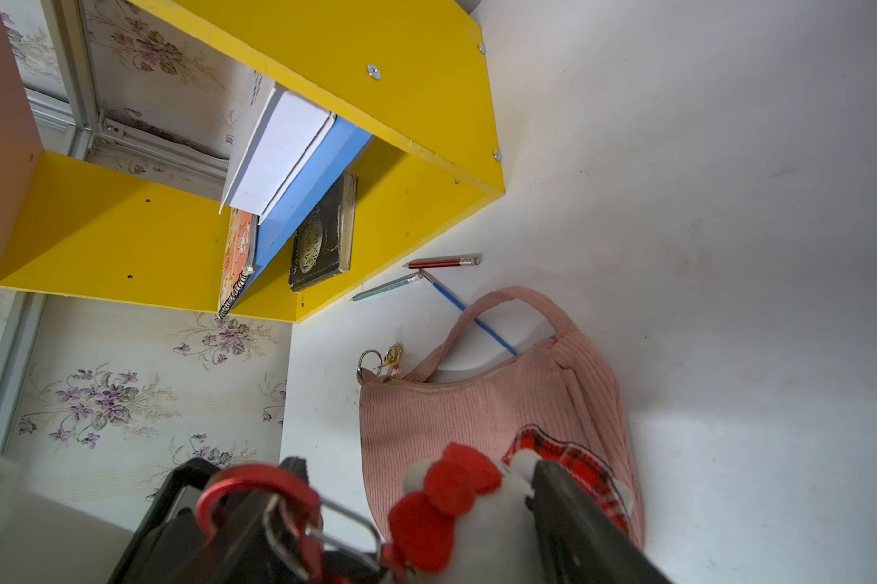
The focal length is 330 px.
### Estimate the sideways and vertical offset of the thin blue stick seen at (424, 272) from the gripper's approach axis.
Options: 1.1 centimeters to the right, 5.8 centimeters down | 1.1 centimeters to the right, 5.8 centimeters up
1.1 centimeters to the right, 5.8 centimeters down

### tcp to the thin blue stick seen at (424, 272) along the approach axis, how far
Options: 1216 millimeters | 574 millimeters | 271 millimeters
271 millimeters

